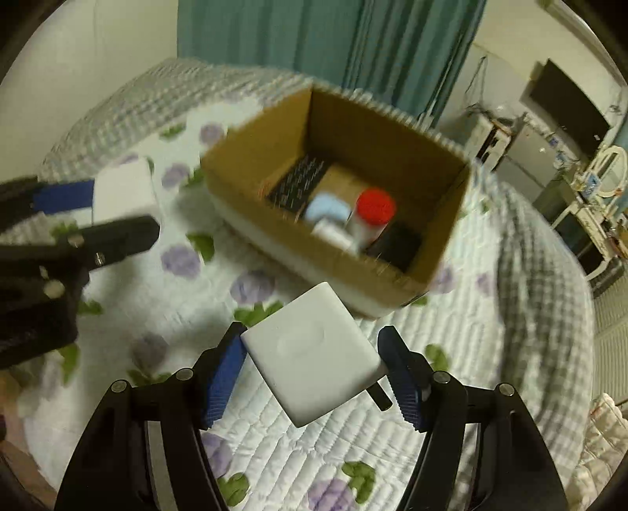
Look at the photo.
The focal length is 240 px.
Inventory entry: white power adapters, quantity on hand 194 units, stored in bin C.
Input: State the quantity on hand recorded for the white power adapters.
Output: The recorded quantity on hand is 194 units.
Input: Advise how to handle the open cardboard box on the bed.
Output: Keep it upright and support it from both sides so the loose items inside don't spill out.
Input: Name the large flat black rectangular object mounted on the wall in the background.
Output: A television.
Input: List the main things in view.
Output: A cardboard box of small items, white square objects held in black grippers, a floral quilted bedspread, teal curtains, a wall-mounted TV and a vanity mirror.
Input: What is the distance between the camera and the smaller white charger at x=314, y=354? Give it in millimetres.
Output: 98 mm.
